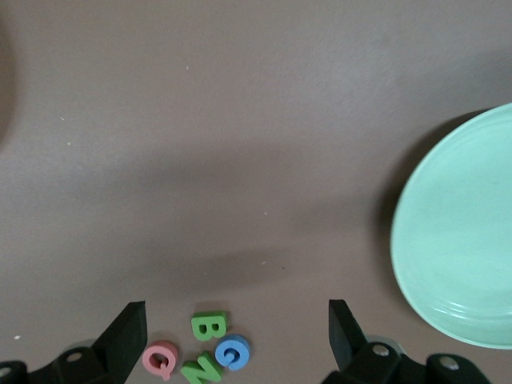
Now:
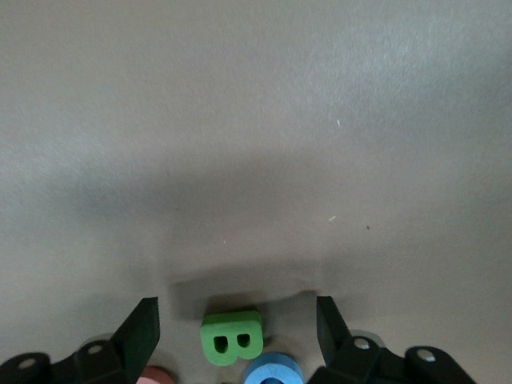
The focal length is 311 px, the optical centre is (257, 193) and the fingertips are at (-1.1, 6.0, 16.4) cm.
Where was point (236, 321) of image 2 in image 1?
[211, 316]
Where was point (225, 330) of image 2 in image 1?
[205, 321]
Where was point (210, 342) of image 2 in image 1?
[196, 328]
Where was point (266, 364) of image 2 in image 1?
[228, 340]
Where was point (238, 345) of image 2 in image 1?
[212, 329]
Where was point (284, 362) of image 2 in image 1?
[238, 340]
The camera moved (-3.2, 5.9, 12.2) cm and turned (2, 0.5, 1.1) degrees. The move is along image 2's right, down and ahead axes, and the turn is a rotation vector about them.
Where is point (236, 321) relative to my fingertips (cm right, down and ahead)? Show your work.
Same point in image 1: (211, 316)
Lens distortion: small
With the camera's turn undone = (211, 316) rotated by (-2, -0.5, -1.1) degrees = (210, 330)
Shift in x = 210 - 236 = -26 px
Pixels from centre = 210 - 257 = -47 px
Depth = (focal length * move right - pixels from centre * move ahead) / shift = (311 * (-3.2) - (-47) * 12.2) / (-26) = (-995.2 - (-573.4)) / (-26) = -421.8 / (-26) = 16.2 cm
Right of the camera = (x - centre x) * depth / focal length = (236 - 257) * 16.2 / 311 = -1.1 cm
Down from the camera = (y - centre y) * depth / focal length = (321 - 193) * 16.2 / 311 = 6.7 cm
From the fingertips = (right, down, depth) - fingertips = (-1.1, 6.7, 16.2) - (-1.1, 6.0, 16.4) = (0.0, 0.7, -0.2) cm
Would closing now pinch that exact spot? yes
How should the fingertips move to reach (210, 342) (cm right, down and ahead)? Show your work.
Same point in image 1: (196, 328)
Lens distortion: small
With the camera's turn undone = (196, 328) rotated by (-2, -0.5, -1.1) degrees = (195, 343)
Shift in x = 195 - 210 = -15 px
Pixels from centre = 195 - 257 = -62 px
Depth = (focal length * move right - pixels from centre * move ahead) / shift = (311 * (-3.2) - (-62) * 12.2) / (-15) = (-995.2 - (-756.4)) / (-15) = -238.8 / (-15) = 15.9 cm
Right of the camera = (x - centre x) * depth / focal length = (210 - 257) * 15.9 / 311 = -2.4 cm
Down from the camera = (y - centre y) * depth / focal length = (342 - 193) * 15.9 / 311 = 7.6 cm
From the fingertips = (right, down, depth) - fingertips = (-2.4, 7.6, 15.9) - (-1.1, 6.0, 16.4) = (-1.3, 1.6, -0.5) cm
Would closing now pinch that exact spot? maybe
